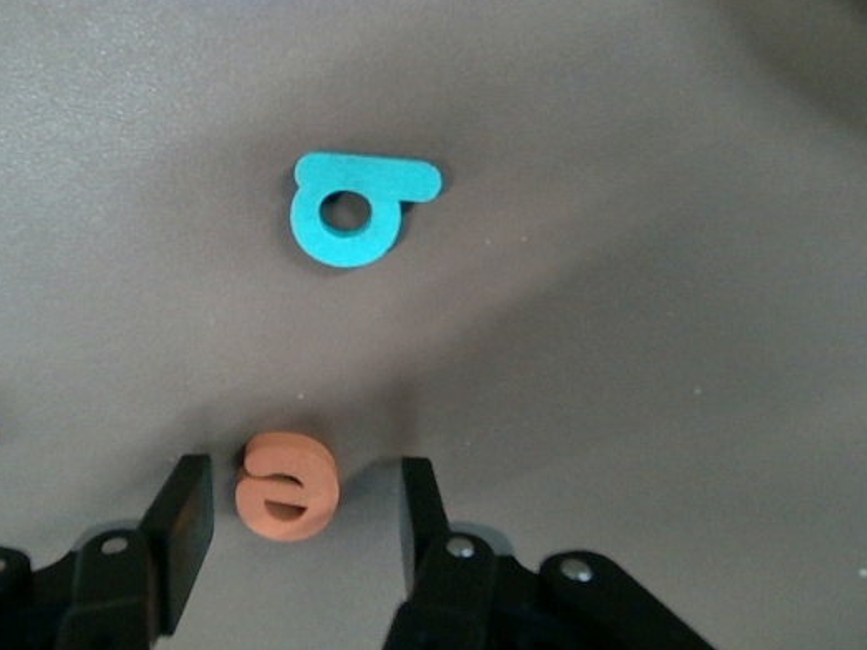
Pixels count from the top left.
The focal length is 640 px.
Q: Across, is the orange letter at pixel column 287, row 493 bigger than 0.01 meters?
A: Yep
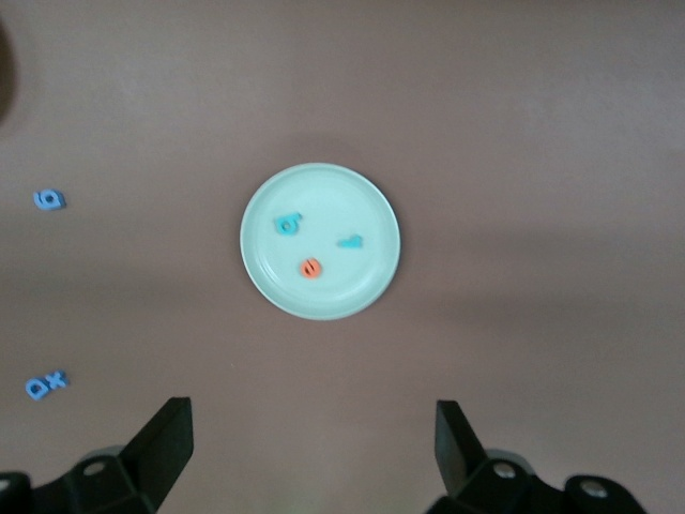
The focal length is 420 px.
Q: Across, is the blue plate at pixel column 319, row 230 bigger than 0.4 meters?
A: Nope
